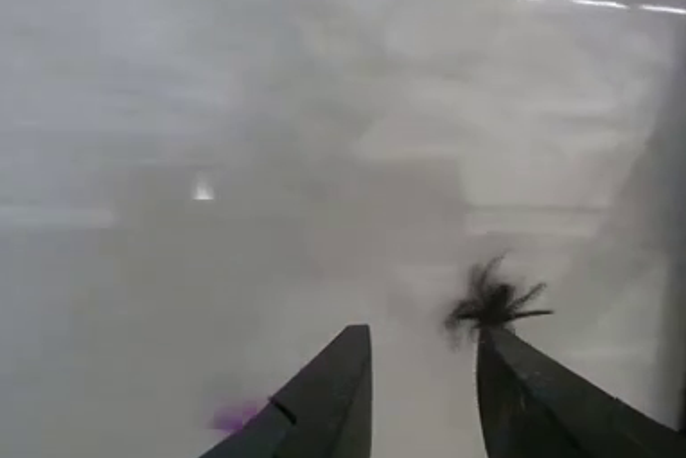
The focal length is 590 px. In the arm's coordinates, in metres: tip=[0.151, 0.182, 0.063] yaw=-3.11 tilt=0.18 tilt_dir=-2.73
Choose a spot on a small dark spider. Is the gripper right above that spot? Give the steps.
Small dark spider: pixel (496, 300)
Spot straight below the gripper: (379, 259)
Offset right in the image: about 0.038 m
Offset up in the image: about -0.015 m
Image right, in the arm's axes = (cos(yaw), sin(yaw)) = (cos(-3.11), sin(-3.11)) = (-1.000, -0.032)
Image up, in the arm's axes = (-sin(yaw), cos(yaw)) = (0.032, -1.000)
Move = offset right * image right + offset up * image up = 0.038 * (-1.000, -0.032) + (-0.015) * (0.032, -1.000) = (-0.038, 0.014) m
Goal = tip + move = (0.151, 0.182) + (-0.038, 0.014) = (0.113, 0.196) m
Length of the move = sqrt((-0.038)^2 + 0.014^2) = 0.040 m
Lined up (within 0.02 m)? 0.040 >= 0.02, so no
